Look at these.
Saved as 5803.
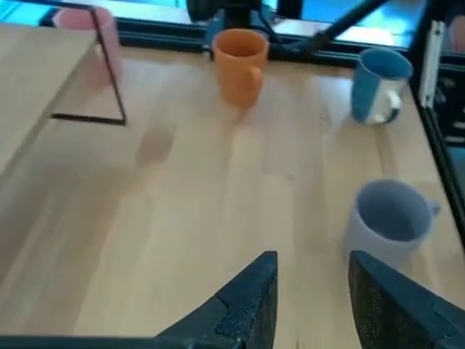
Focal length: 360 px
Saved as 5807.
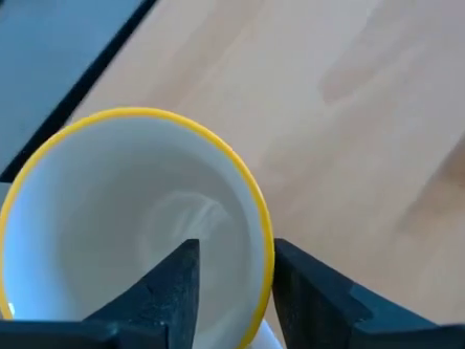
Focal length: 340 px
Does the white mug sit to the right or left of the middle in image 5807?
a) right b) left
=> b
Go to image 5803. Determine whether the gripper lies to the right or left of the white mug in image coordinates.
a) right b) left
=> b
